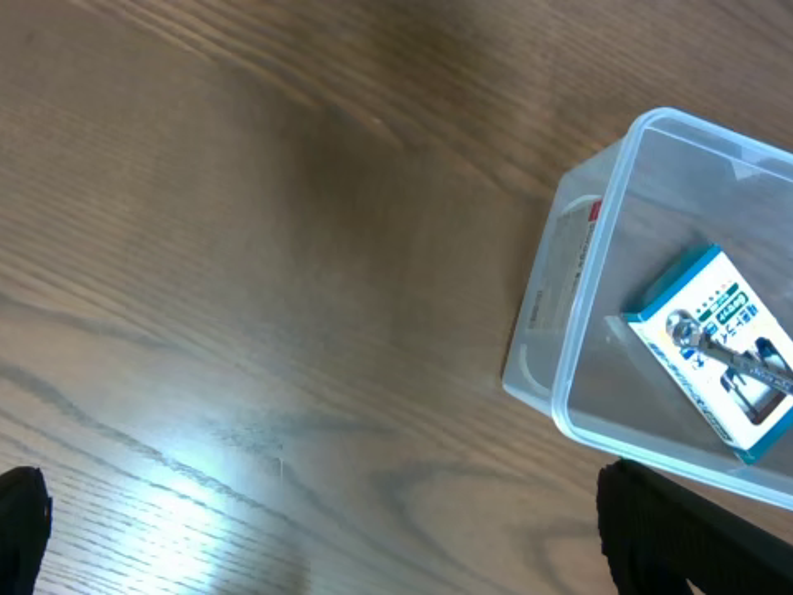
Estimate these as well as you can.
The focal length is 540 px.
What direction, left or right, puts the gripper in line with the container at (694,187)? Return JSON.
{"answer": "right"}
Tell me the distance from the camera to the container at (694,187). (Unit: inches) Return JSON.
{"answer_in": 14.9}
